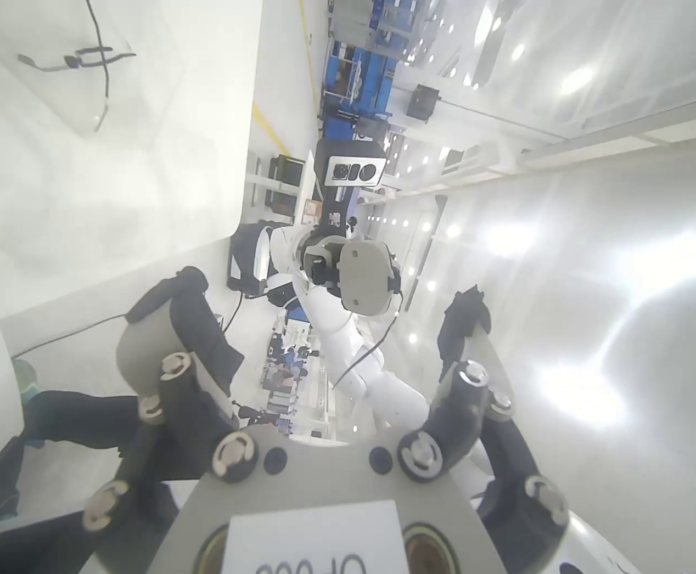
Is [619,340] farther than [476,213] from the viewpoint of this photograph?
No

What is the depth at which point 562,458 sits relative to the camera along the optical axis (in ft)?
11.075

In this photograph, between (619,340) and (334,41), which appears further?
(334,41)

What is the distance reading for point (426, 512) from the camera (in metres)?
0.052

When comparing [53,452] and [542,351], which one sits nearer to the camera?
[53,452]

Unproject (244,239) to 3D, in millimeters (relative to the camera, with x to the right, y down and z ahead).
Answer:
(-892, -405, 2039)

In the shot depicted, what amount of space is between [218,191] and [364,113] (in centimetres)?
566.2

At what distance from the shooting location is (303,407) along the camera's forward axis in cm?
479.6

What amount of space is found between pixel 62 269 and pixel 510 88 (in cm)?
661.9

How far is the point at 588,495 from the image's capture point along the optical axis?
3.104 meters

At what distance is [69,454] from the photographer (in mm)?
948

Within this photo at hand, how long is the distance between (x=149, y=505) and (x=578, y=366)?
4.671 m

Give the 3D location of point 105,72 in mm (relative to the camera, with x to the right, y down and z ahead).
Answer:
(-194, -171, 183)

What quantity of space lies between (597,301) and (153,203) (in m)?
4.677

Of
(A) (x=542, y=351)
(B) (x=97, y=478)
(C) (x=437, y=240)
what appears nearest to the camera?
(B) (x=97, y=478)

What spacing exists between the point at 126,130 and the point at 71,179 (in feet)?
0.241

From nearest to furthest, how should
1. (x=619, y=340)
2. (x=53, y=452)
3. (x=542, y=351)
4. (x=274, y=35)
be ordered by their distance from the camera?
1. (x=53, y=452)
2. (x=274, y=35)
3. (x=619, y=340)
4. (x=542, y=351)

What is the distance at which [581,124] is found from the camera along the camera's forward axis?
13.163 feet

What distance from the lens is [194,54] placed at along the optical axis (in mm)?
279

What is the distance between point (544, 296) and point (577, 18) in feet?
14.268

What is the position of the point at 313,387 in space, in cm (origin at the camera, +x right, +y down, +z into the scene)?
(-72.6, 206.3, 499.5)

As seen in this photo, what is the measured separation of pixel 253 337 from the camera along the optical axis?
3443mm

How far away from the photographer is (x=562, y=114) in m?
4.173
